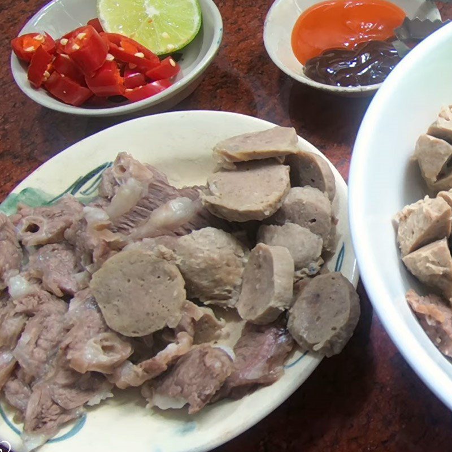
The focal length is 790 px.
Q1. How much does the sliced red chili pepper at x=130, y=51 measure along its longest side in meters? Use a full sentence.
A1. Lengthwise, the sliced red chili pepper at x=130, y=51 comes in at around 0.033 m.

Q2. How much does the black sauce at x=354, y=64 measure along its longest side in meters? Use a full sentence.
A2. Lengthwise, the black sauce at x=354, y=64 comes in at around 0.047 m.

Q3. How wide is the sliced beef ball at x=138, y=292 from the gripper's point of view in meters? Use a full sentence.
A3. In reality, the sliced beef ball at x=138, y=292 is 0.036 m wide.

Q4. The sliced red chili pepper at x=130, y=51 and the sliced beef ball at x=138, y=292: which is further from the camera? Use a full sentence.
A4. As for the sliced red chili pepper at x=130, y=51 and the sliced beef ball at x=138, y=292, the farther away is the sliced red chili pepper.

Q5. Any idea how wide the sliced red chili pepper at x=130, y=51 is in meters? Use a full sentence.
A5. To grasp the sliced red chili pepper at x=130, y=51, the gripper must open about 0.012 m.

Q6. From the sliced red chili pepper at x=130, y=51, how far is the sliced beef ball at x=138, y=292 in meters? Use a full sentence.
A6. The distance from the sliced red chili pepper at x=130, y=51 to the sliced beef ball at x=138, y=292 is 0.154 m.

